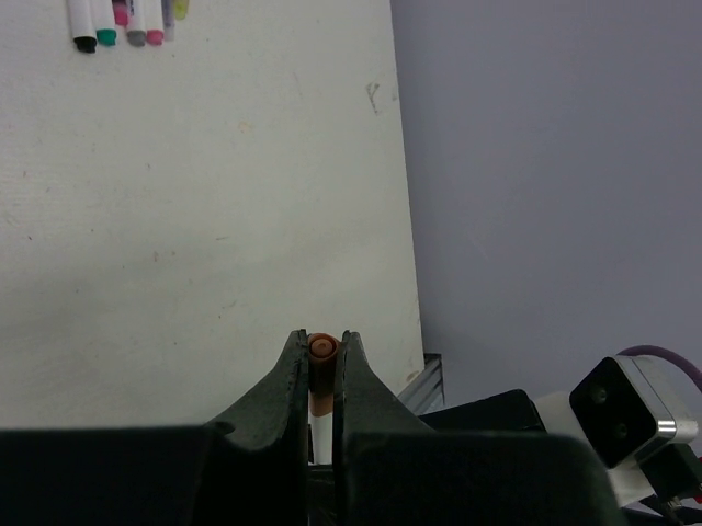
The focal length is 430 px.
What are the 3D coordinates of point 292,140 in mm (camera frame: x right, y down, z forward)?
(-69, -132, 448)

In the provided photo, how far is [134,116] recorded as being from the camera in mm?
299

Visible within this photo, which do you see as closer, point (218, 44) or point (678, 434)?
point (678, 434)

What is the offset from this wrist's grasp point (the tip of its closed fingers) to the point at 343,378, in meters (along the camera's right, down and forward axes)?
(0.005, 0.001, -0.050)

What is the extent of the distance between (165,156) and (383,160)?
36.1cm

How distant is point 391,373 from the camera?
62.5 centimetres

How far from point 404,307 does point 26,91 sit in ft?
1.729

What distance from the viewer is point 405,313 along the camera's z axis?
2.209 feet

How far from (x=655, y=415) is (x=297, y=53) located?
1.471 ft

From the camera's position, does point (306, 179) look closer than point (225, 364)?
No

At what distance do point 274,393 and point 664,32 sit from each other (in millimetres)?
701

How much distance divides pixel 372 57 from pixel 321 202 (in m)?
0.256

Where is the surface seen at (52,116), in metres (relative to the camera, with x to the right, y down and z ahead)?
(-0.184, -0.090, 0.255)

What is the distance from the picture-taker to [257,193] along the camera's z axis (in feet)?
1.321

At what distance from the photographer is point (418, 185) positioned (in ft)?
2.446

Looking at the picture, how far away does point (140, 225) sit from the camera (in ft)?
0.993

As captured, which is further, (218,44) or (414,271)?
(414,271)

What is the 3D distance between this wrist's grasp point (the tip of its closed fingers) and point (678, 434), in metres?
0.154

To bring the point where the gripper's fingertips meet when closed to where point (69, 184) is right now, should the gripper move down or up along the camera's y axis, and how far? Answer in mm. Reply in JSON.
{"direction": "up", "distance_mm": 75}

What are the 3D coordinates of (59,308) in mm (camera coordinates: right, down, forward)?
(-180, 25, 256)

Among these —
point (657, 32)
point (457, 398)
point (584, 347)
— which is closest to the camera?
point (657, 32)

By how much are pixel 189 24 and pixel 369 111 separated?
0.293 metres

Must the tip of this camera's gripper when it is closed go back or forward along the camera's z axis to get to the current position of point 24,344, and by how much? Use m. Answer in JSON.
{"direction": "forward", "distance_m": 0.092}

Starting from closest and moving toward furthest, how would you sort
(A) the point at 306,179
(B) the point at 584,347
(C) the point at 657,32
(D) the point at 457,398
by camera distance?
(A) the point at 306,179, (C) the point at 657,32, (B) the point at 584,347, (D) the point at 457,398

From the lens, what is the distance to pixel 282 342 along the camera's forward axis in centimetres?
42.7

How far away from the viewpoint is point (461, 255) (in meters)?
0.732

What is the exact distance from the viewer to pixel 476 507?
0.030m
